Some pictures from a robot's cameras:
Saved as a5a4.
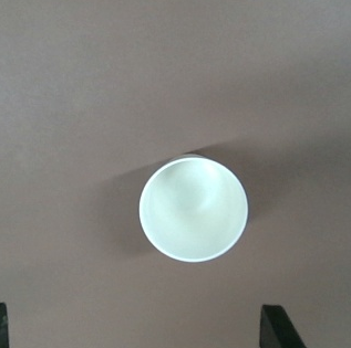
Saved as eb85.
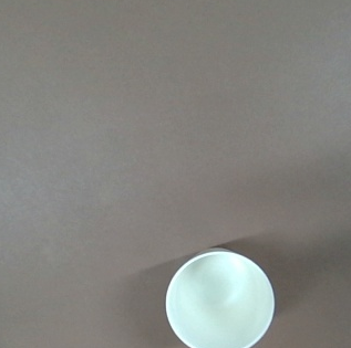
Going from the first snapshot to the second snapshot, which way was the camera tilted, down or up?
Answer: Up.
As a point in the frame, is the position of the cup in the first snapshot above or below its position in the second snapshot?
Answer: Above.
